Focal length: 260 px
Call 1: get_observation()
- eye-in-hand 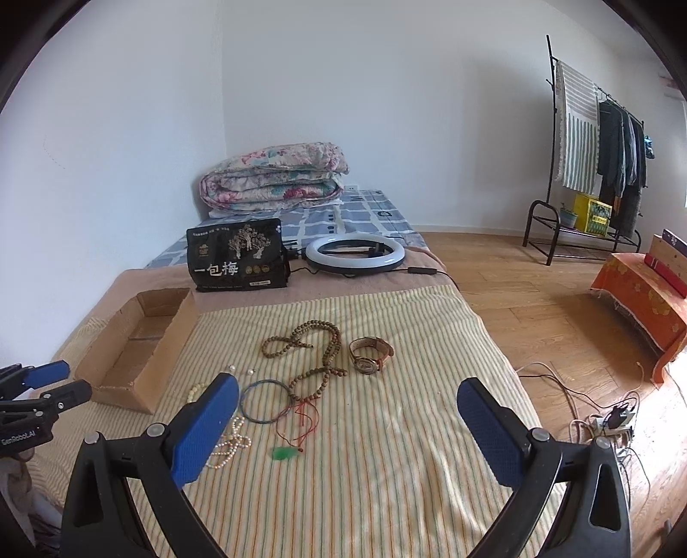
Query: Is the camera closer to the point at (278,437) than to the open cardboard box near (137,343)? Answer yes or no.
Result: Yes.
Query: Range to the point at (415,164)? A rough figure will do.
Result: 158 centimeters.
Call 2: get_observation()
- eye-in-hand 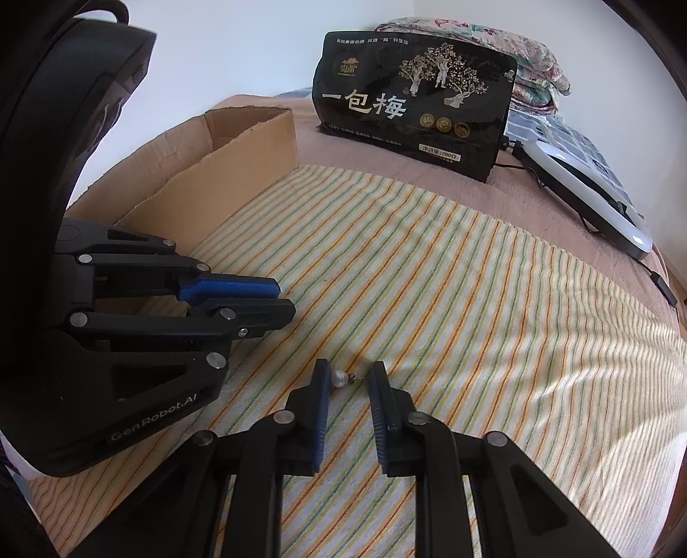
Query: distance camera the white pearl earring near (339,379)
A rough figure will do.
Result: 12 centimeters.
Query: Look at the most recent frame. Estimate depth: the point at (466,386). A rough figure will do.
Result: 12 centimeters.
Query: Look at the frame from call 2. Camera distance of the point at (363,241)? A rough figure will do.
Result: 18 centimeters.
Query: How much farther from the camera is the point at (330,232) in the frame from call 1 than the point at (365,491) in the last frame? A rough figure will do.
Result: 83 centimeters.
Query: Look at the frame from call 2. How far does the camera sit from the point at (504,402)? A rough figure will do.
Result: 11 centimeters.
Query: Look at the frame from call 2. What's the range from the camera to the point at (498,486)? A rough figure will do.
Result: 4 centimeters.
